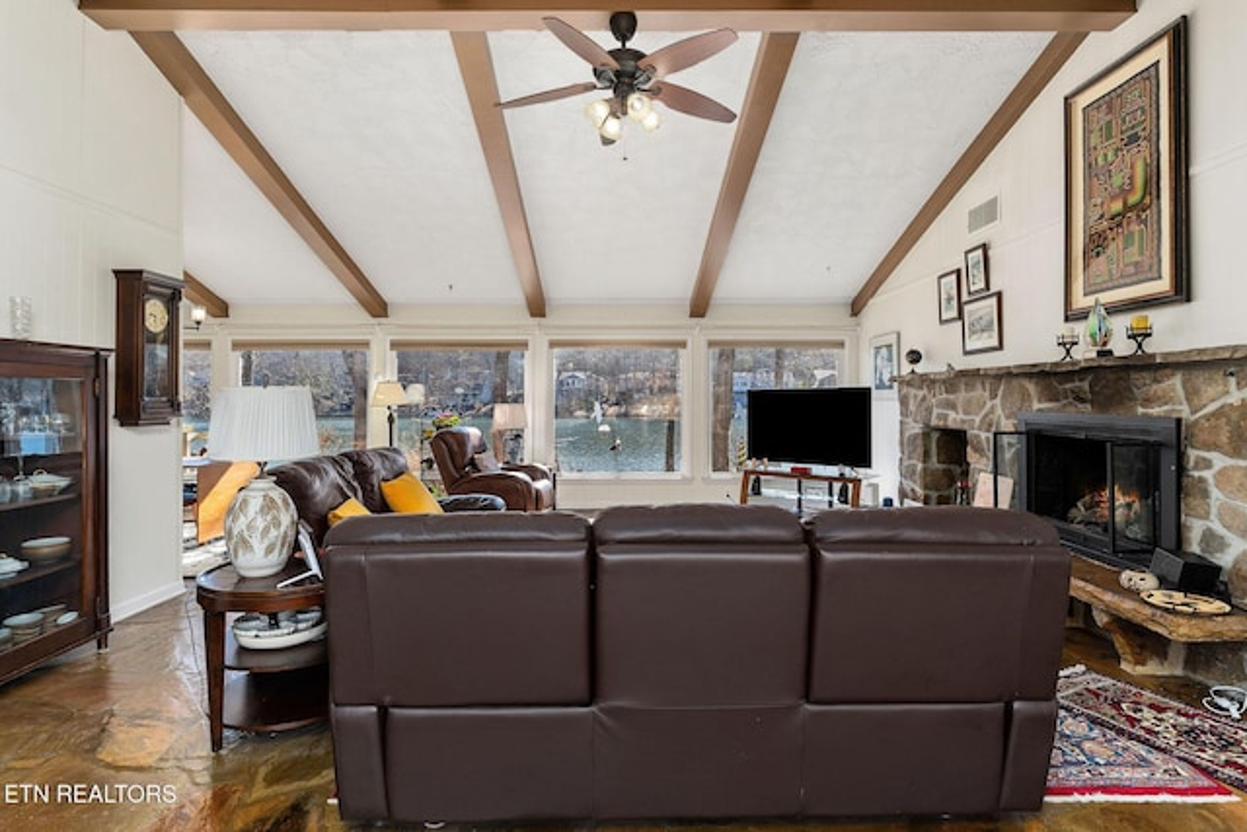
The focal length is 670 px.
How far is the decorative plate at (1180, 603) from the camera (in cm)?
277.3
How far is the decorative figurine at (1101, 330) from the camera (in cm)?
342.6
